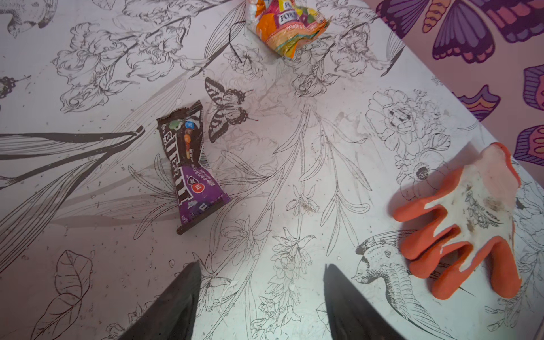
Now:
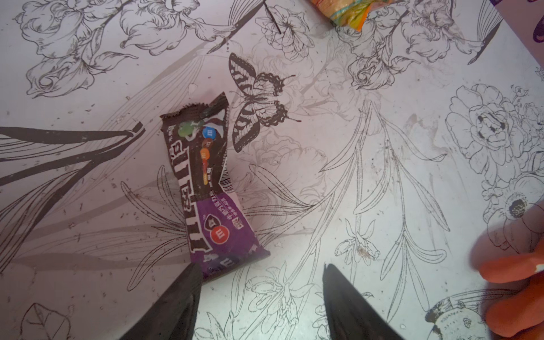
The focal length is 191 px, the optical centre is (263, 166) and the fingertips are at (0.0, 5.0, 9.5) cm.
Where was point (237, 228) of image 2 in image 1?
[210, 185]
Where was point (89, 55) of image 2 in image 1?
[105, 83]
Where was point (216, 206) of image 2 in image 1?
[196, 173]
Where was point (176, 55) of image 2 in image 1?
[166, 80]
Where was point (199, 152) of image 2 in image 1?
[183, 137]
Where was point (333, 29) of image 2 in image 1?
[280, 58]
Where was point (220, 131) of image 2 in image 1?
[197, 124]
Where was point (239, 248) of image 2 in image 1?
[211, 196]
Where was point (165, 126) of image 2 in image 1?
[159, 125]
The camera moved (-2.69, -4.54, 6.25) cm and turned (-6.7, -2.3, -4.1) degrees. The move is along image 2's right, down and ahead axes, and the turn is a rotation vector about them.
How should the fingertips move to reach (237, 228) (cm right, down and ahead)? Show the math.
In image 1: (210, 185)
Lens distortion: small
Corrected for the turn = (210, 185) rotated by (6.7, 2.3, 4.1) degrees = (218, 159)
Disparity in y = 159 - 228 = -69 px
Pixels from centre = 159 - 166 = -7 px
Depth = (focal length * move down - pixels from centre * move ahead) / disparity = (191 * (-4.54) - (-7) * 6.25) / (-69) = (-867.14 - (-43.75)) / (-69) = -823.39 / (-69) = 11.9 cm
Right of the camera ≈ -1.6 cm
Down from the camera ≈ 3.6 cm
From the fingertips = (right, down, depth) - fingertips = (-1.6, 3.6, 11.9) - (0.0, 5.0, 9.5) = (-1.6, -1.4, 2.4) cm
Would the fingertips close on that exact spot? no
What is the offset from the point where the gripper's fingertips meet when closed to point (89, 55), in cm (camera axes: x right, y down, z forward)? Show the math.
In image 1: (105, 83)
Lens distortion: small
Corrected for the turn = (105, 83) rotated by (6.7, 2.3, 4.1) degrees = (115, 47)
Disparity in x = 115 - 89 = 26 px
Pixels from centre = 115 - 263 = -148 px
Depth = (focal length * move right - pixels from centre * move ahead) / disparity = (191 * (-2.69) - (-148) * 6.25) / 26 = (-513.79 - (-925)) / 26 = 411.21 / 26 = 15.8 cm
Right of the camera ≈ -14.4 cm
Down from the camera ≈ -8.6 cm
From the fingertips = (right, down, depth) - fingertips = (-14.4, -8.6, 15.8) - (0.0, 5.0, 9.5) = (-14.4, -13.6, 6.3) cm
Would the fingertips close on that exact spot? no
